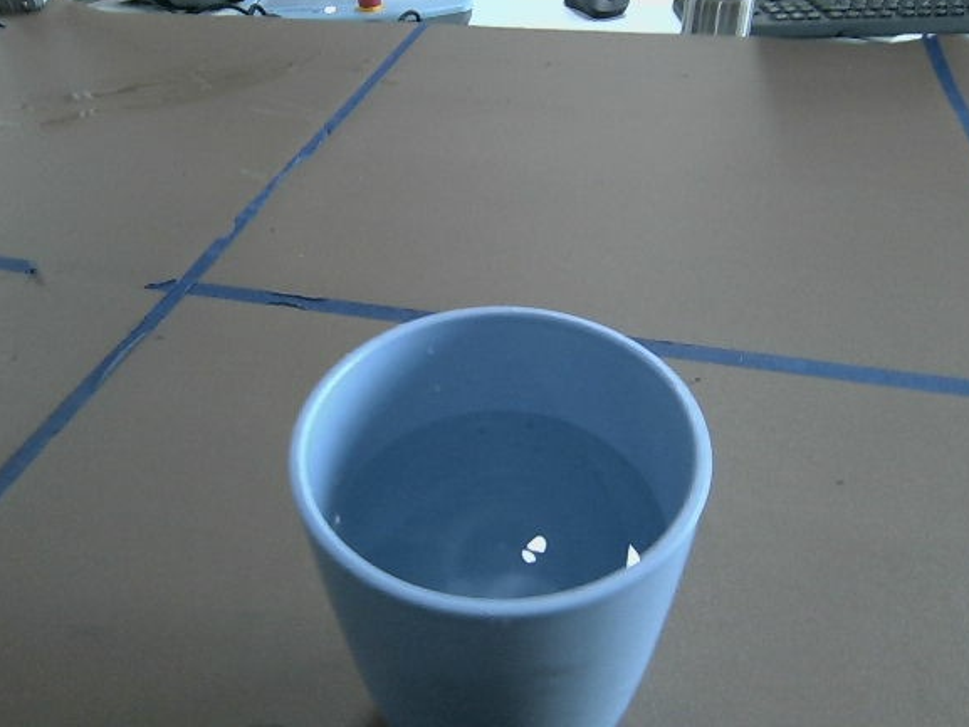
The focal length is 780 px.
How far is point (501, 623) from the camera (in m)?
0.118
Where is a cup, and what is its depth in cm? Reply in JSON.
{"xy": [499, 465], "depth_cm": 19.8}
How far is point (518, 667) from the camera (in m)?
0.128
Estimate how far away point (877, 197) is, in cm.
41.7
